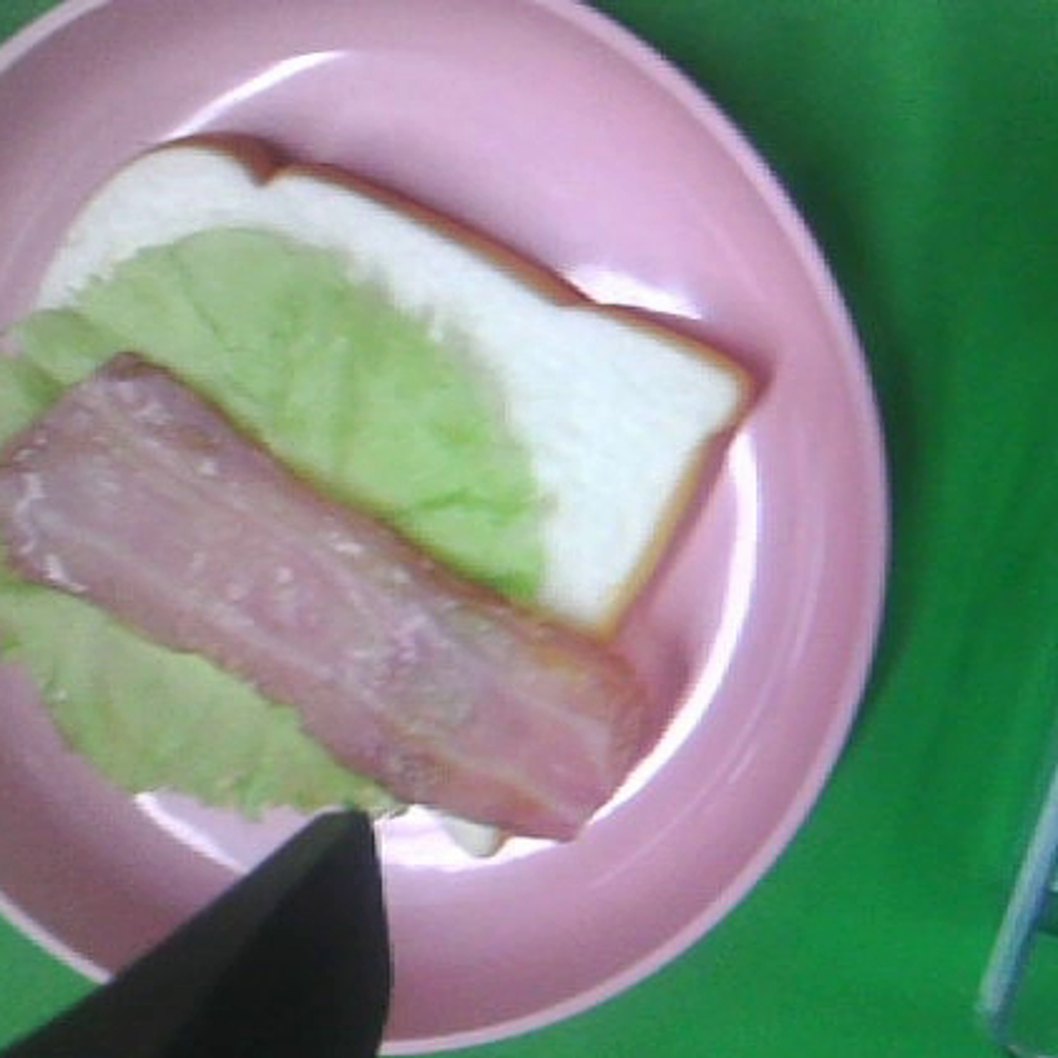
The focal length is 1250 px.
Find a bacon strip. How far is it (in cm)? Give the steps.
Position in the image: (496, 717)
Edge pixels: (25, 429), (609, 794)
Apparent size = √((609 - 25)² + (794 - 429)²) = 689 px
Real size ≈ 13.0 cm
Distance = focal length · real size / apparent size = 1250 · 13.0 / 689 = 23.6 cm
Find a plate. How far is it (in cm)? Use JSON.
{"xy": [529, 119], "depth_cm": 23.8}
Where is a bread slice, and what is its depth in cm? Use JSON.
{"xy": [619, 403], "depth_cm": 23.0}
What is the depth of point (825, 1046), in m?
0.272
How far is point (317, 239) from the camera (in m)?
0.231
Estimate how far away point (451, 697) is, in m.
0.239
